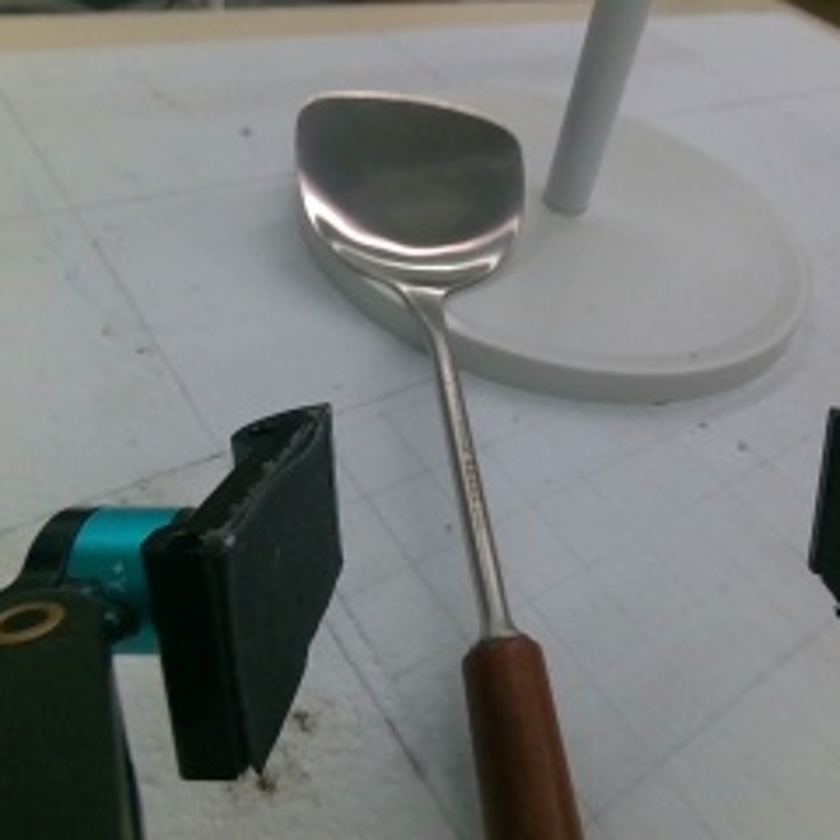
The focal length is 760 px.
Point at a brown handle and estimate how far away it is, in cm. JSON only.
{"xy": [526, 796], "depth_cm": 14.0}
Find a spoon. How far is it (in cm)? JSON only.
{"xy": [407, 166], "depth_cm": 27.6}
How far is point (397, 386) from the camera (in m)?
0.237
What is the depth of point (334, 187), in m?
0.266
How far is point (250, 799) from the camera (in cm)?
14.9
